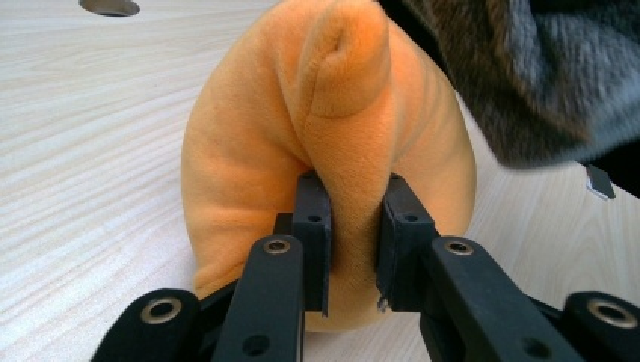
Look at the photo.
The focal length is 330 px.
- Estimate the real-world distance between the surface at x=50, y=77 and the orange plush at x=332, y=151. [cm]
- 24.3cm.
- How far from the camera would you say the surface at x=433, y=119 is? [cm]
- 10.3cm.
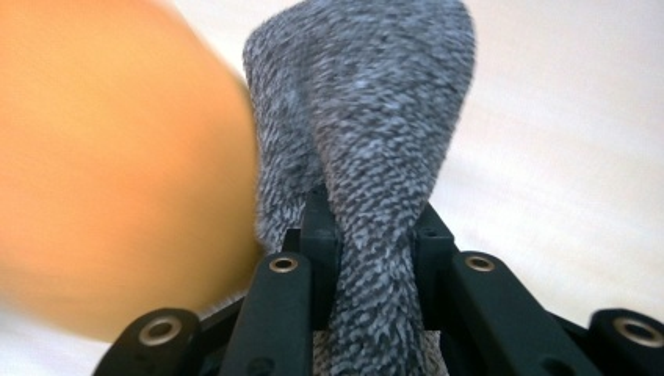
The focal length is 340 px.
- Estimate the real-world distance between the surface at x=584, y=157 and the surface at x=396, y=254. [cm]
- 21.2cm.
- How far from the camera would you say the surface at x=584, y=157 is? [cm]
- 22.0cm.
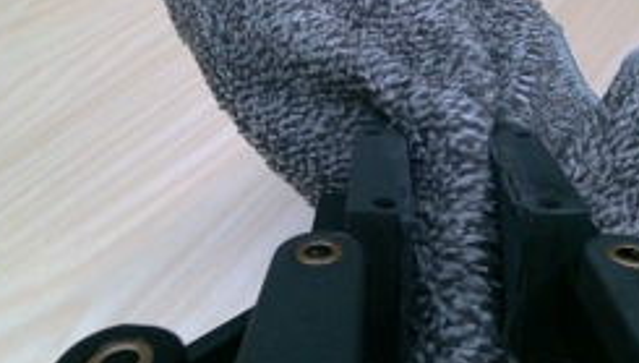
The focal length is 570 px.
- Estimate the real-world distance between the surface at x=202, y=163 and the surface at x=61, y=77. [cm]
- 10.2cm.
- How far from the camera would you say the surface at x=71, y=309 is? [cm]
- 21.8cm.
